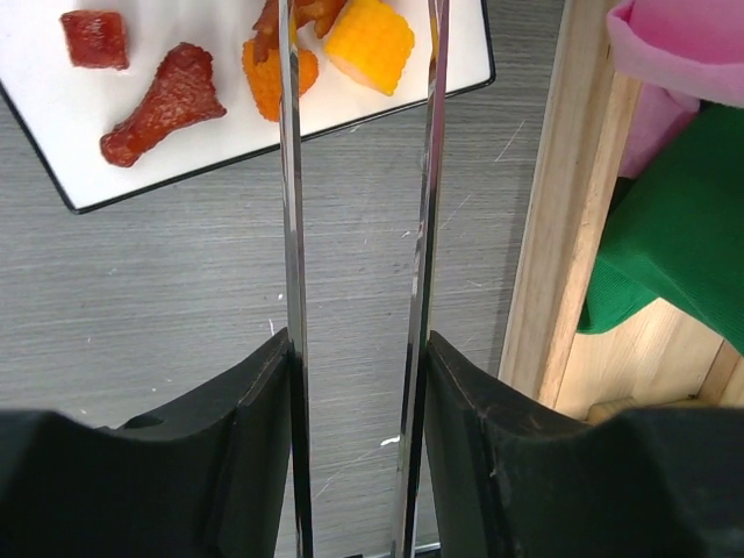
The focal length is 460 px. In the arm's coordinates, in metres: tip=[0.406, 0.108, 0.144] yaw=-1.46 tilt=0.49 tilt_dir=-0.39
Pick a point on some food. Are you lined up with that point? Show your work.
Food: at (94, 34)
Spot straight below the gripper: (306, 221)
Offset right in the image ≈ -0.078 m
Offset up in the image ≈ 0.092 m
Image right, in the arm's axes = (cos(yaw), sin(yaw)) = (cos(-1.46), sin(-1.46)) = (0.111, -0.994)
Image up, in the arm's axes = (-sin(yaw), cos(yaw)) = (0.994, 0.111)
Move = offset right × image right + offset up × image up = -0.078 × (0.111, -0.994) + 0.092 × (0.994, 0.111) = (0.083, 0.088) m
Target = tip + move = (0.406, 0.108) + (0.083, 0.088) = (0.489, 0.196) m
Length of the move = √(0.083² + 0.088²) = 0.121 m
Lined up (within 0.02 m)? 0.121 ≥ 0.02, so no
